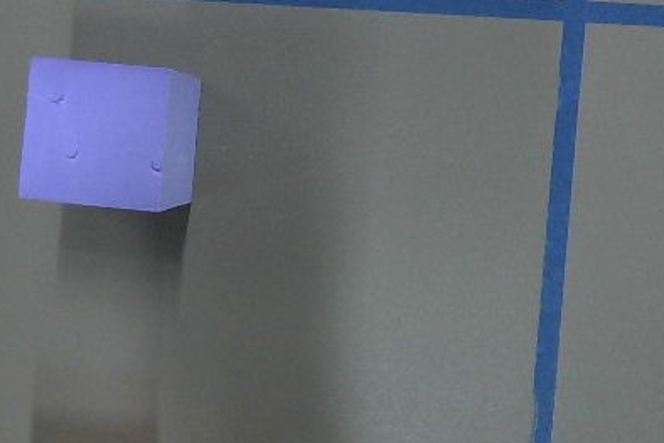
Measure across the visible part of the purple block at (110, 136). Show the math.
Actual size ≈ 6.0 cm
Endpoints: (104, 206), (117, 64)
Size in the image = √((117 − 104)² + (206 − 64)²) = 143 px
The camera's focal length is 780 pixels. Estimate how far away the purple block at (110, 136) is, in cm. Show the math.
Depth = focal length × actual size / size in the image = 780 × 6.0 / 143 = 32.7 cm
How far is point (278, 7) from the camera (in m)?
0.378
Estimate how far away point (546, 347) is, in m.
0.365
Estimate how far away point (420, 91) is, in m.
0.371
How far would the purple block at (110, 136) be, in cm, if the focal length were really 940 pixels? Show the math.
Depth = focal length × actual size / size in the image = 940 × 6.0 / 143 = 39.4 cm
